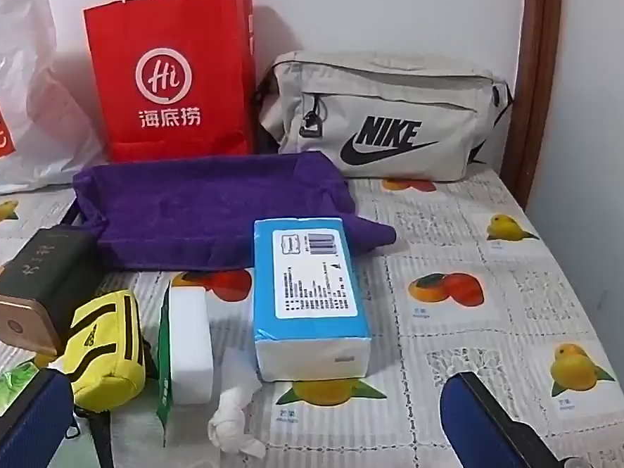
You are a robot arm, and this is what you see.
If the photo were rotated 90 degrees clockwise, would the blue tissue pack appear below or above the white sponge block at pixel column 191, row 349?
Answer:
Below
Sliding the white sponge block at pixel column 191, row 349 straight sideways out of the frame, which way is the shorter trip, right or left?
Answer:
Left
